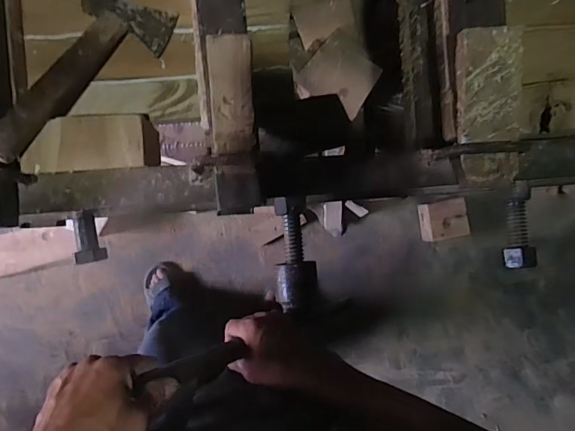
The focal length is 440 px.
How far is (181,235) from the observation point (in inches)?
52.90

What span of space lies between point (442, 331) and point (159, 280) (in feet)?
2.947

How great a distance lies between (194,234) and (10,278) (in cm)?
55.8

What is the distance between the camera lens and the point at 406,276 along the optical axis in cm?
142.4

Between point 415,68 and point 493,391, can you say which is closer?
point 415,68

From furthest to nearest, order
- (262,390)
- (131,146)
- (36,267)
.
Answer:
(36,267), (131,146), (262,390)

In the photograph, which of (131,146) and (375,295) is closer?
(131,146)

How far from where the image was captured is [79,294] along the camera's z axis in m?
1.326

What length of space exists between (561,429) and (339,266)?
0.868m

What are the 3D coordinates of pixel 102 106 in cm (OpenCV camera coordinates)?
(-26.2, -15.5, 61.5)

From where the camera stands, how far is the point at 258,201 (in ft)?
1.788

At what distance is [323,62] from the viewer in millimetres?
1136

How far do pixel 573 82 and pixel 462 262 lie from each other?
0.857m

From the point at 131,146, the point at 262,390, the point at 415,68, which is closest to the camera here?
the point at 262,390

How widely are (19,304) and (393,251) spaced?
117.2cm

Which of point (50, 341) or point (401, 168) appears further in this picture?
point (50, 341)

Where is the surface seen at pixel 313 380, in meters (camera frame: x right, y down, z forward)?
(0.029, 0.183, 0.482)

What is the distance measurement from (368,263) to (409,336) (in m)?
0.285

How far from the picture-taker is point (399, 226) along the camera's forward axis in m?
1.400

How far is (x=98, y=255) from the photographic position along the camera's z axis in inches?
24.93

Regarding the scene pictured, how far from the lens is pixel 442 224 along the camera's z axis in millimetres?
1290

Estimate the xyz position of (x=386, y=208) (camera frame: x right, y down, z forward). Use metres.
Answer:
(0.316, -0.023, 1.388)

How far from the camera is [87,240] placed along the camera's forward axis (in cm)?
63.4
